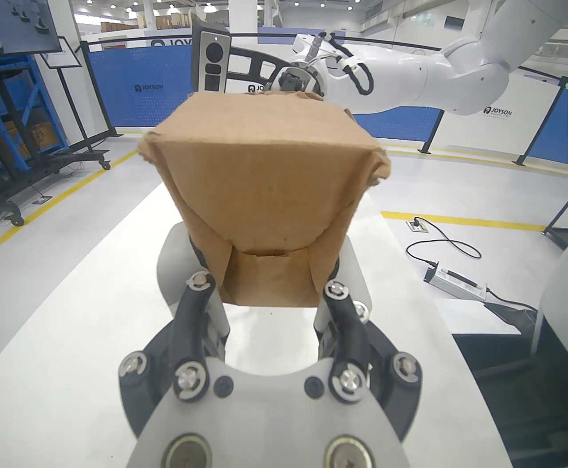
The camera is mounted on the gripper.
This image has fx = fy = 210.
From the look of it, the spot at x=47, y=327 is 0.26 m from the camera.
In this photo, of the spot at x=216, y=169 and the spot at x=421, y=219, the one closer to the camera is the spot at x=216, y=169.
Measured in 3D, the distance from the spot at x=47, y=327 to the spot at x=402, y=365 is 0.40 m.
Going straight from the spot at x=232, y=283 to the spot at x=278, y=142 covers 0.07 m.
The camera's distance to the spot at x=278, y=142 comes out to 0.06 m.
